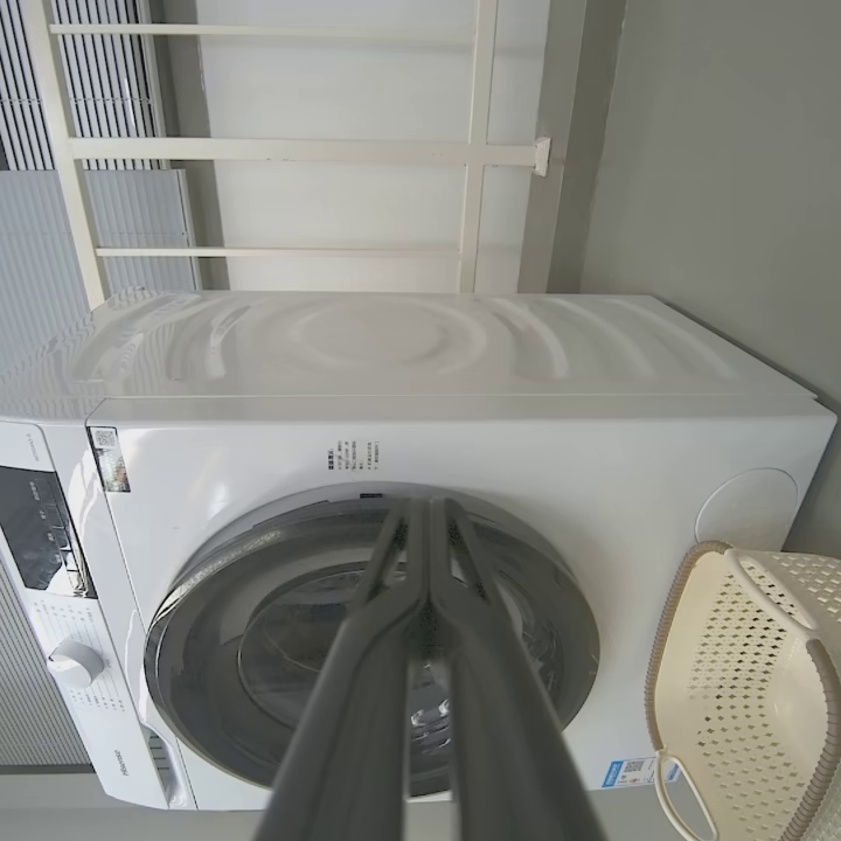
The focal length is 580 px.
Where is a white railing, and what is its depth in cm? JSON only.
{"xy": [471, 153], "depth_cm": 106.0}
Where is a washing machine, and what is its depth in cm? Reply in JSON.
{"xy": [201, 445], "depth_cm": 46.7}
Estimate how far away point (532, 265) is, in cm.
118.8
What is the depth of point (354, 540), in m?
0.467
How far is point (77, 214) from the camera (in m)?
1.048
